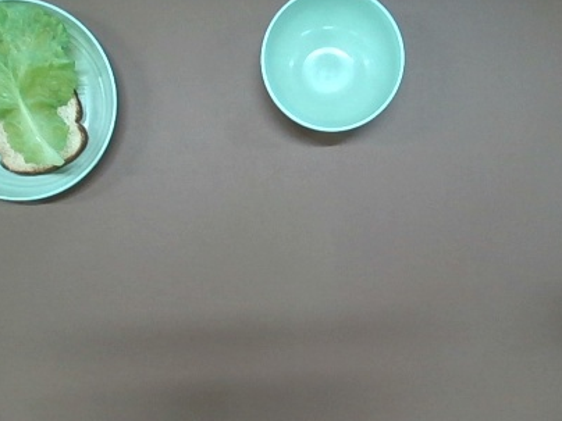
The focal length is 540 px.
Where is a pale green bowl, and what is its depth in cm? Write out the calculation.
Pixel: (334, 45)
Opposite edges: (260, 59), (404, 59)
Apparent size = 404 - 260 = 144 px
Physical size ~ 13.5 cm
Depth = focal length * physical size / apparent size = 540 * 13.5 / 144 = 50.6 cm
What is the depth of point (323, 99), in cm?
54.9
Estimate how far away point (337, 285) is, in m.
0.576
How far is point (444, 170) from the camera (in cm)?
56.7
